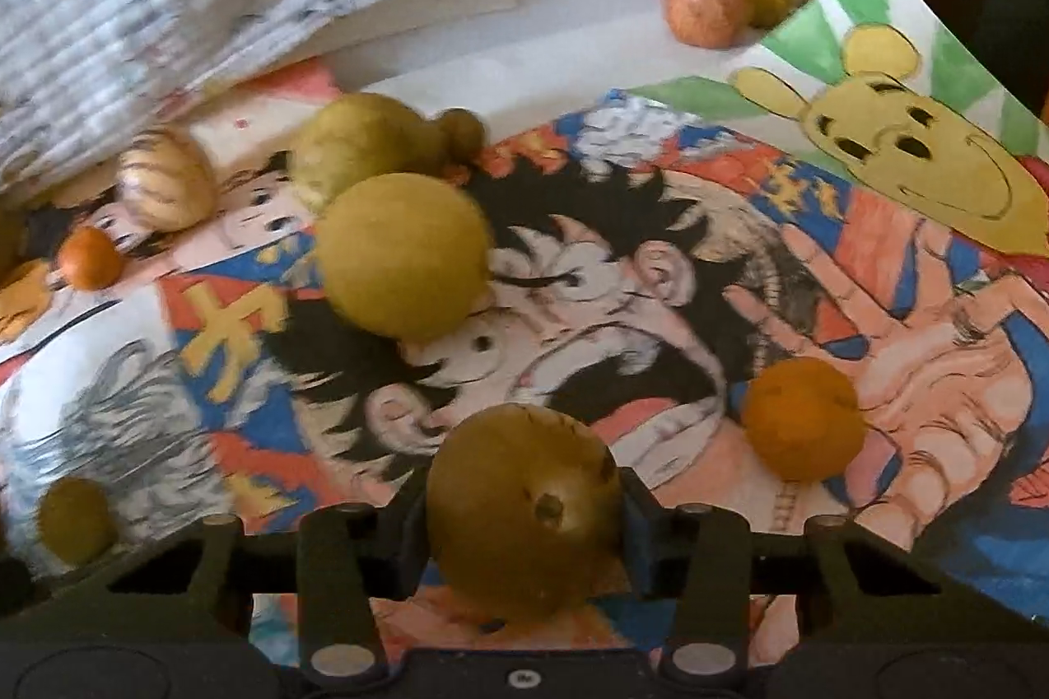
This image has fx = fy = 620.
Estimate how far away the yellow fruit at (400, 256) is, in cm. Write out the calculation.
Actual span ≈ 5.4 cm
Edges: (397, 338), (405, 174)
Span in the image = sqrt((405 - 397)^2 + (338 - 174)^2) = 164 px
Depth = focal length * actual span / span in the image = 620 * 5.4 / 164 = 20.4 cm
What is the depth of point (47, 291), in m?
0.250
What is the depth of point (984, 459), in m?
0.155
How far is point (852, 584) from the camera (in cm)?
6.6
